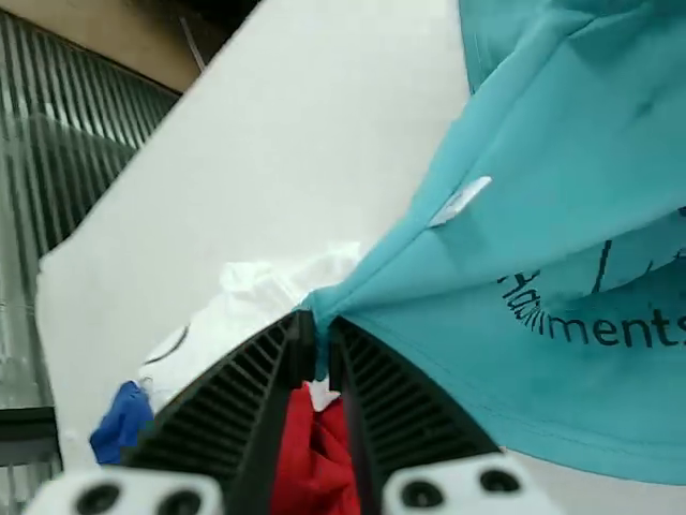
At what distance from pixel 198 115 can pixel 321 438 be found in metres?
0.33

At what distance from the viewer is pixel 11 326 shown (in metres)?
0.79

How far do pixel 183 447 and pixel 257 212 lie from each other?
13.03 inches

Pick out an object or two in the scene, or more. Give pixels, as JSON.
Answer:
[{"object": "teal shirt", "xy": [557, 216]}]

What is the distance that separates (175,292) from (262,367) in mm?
364

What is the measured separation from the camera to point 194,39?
4.727 feet

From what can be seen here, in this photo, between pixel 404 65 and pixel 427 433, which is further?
pixel 404 65

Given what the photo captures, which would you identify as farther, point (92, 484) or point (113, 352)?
point (113, 352)

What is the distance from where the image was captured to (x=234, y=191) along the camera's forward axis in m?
0.43

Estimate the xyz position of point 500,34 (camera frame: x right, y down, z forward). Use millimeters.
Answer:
(93, -132, 289)

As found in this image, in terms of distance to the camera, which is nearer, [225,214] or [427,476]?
[427,476]

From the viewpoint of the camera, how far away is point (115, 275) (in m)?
0.51

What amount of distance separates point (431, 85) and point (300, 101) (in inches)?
4.60

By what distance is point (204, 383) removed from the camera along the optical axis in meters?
0.10

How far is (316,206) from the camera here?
370 millimetres

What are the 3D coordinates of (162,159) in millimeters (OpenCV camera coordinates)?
(-185, -101, 497)

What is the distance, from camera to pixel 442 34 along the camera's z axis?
1.089 ft

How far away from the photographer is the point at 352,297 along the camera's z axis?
0.450ft
